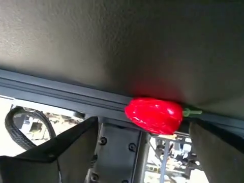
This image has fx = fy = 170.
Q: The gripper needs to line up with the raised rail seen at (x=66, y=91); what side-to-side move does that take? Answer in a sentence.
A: The side-to-side move that centers the gripper on the raised rail seen at (x=66, y=91) is 0.062 m left.
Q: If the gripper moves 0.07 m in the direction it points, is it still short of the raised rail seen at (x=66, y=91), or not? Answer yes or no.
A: no
